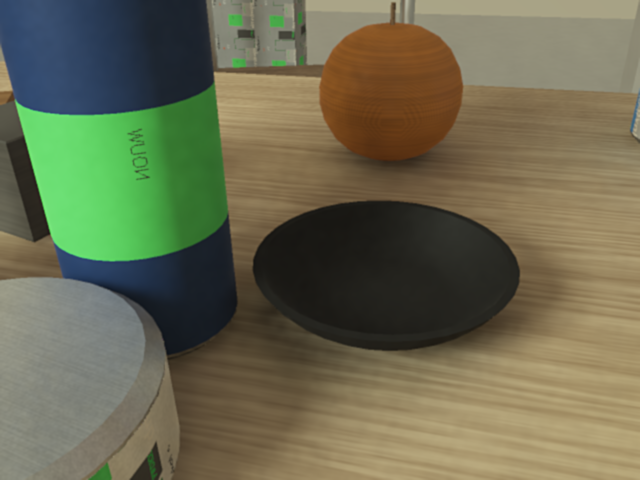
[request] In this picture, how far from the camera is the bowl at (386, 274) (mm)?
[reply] 227 mm.
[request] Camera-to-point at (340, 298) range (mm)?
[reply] 214 mm.
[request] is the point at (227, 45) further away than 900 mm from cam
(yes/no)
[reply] Yes.
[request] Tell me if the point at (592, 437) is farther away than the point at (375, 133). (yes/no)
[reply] No.
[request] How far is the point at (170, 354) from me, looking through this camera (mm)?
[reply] 188 mm.
